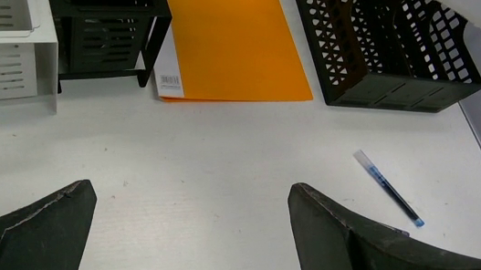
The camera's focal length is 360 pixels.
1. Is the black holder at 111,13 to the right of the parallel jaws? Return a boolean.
false
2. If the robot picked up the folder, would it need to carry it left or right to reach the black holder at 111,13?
left
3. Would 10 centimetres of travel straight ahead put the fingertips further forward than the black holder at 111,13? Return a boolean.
false
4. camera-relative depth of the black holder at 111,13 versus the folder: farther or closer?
closer
